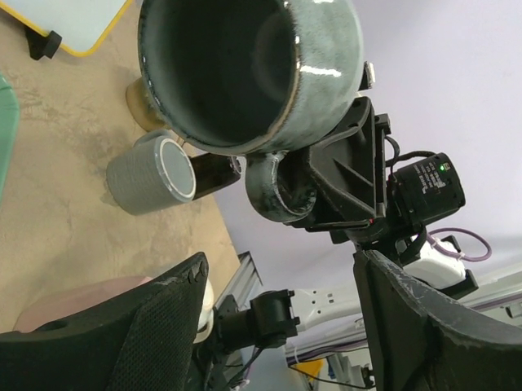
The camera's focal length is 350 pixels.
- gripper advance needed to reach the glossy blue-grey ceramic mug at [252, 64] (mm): 106
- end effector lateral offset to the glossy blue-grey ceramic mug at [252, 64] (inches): left: 0.9
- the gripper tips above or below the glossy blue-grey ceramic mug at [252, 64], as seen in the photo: below
